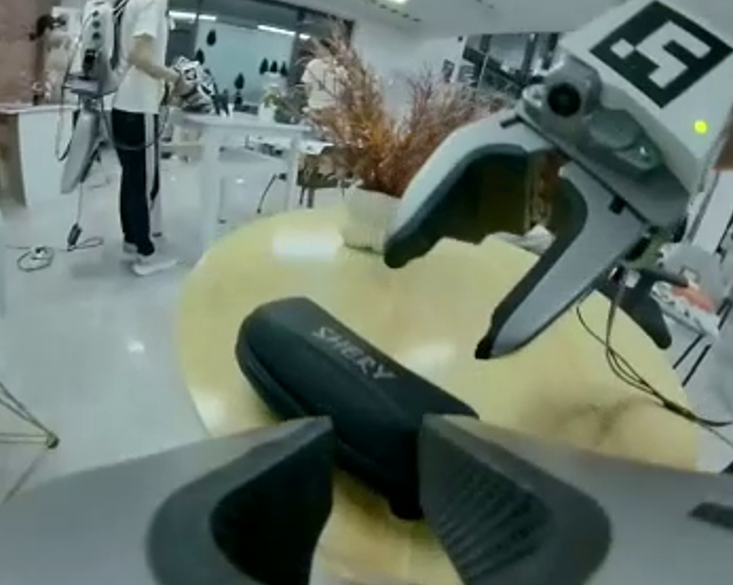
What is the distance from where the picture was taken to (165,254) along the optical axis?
1698 mm

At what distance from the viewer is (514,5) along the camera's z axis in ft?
9.014

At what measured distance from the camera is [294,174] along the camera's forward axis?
1.614 m

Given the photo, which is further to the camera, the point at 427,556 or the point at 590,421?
the point at 590,421

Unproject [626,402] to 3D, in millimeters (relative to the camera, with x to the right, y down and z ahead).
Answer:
(246, 111, 248)

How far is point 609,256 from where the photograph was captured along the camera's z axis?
114mm

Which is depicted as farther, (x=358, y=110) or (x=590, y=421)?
(x=358, y=110)

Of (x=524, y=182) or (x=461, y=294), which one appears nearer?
(x=524, y=182)

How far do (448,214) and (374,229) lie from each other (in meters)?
0.230

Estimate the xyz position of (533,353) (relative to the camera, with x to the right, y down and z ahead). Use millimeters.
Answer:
(165, 63, 293)

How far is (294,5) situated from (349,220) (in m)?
5.488

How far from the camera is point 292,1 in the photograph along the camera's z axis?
11.827ft

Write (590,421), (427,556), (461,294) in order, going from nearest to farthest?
(427,556)
(590,421)
(461,294)

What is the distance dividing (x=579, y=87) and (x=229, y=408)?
0.257m

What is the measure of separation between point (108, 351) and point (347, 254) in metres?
1.193

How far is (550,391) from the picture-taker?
0.250 metres

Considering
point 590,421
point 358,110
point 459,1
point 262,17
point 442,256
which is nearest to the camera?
point 590,421

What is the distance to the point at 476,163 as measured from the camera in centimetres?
15.7

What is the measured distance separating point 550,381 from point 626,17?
0.276 metres

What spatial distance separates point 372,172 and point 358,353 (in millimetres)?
260

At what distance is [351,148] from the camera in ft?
1.116

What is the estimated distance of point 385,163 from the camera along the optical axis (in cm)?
34.4

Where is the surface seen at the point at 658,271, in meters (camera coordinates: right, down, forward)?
(1.017, -0.052, 0.875)
